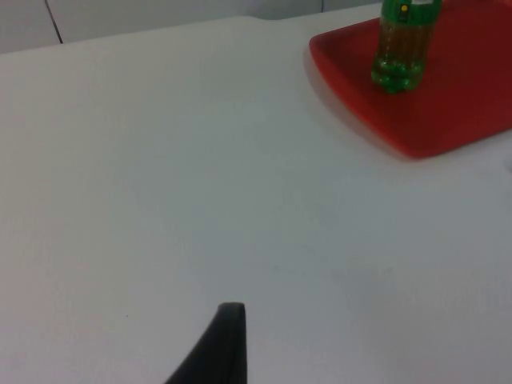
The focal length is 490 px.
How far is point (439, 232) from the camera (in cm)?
48.1
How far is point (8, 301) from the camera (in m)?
0.44
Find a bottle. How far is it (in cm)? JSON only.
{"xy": [408, 20], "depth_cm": 54.0}
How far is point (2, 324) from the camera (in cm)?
42.3
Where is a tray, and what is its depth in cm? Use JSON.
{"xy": [459, 106], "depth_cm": 60.1}
